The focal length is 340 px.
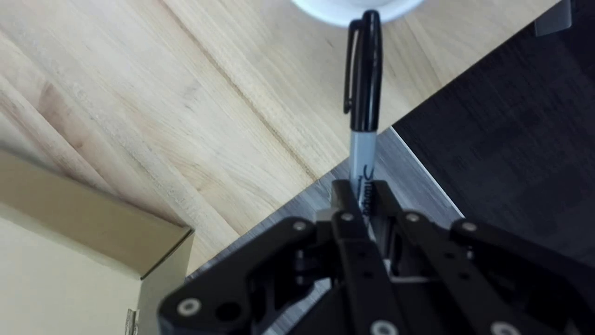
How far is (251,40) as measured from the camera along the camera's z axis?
0.931ft

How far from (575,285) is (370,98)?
93mm

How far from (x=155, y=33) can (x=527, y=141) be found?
3.678ft

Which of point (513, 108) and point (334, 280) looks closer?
point (334, 280)

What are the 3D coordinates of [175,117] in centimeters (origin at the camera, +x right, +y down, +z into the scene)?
(-12.0, -4.9, 33.0)

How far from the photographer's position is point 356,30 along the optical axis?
142 millimetres

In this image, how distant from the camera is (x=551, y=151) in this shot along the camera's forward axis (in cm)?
104.9

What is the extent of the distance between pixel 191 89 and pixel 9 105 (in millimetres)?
231

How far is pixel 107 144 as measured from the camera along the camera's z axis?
1.194ft

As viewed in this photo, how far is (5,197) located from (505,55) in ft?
3.799

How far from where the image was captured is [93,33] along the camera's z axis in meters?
0.318

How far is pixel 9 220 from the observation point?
317 mm

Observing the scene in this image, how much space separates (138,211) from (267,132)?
0.177 meters

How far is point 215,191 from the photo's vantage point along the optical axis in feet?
1.151

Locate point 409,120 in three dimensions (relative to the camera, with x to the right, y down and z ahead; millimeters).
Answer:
(360, -157, 1122)

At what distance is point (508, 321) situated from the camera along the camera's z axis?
2.81 inches

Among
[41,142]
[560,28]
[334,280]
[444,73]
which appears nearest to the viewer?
[334,280]

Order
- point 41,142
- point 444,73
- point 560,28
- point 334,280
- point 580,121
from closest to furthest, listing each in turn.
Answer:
point 334,280 → point 444,73 → point 41,142 → point 560,28 → point 580,121

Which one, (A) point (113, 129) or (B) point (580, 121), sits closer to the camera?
(A) point (113, 129)

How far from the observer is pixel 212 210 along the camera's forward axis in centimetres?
36.1

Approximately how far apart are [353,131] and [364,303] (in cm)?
9.1

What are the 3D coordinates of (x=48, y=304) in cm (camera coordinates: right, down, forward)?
(-25.5, 13.9, 34.7)

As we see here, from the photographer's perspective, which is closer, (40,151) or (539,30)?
(40,151)
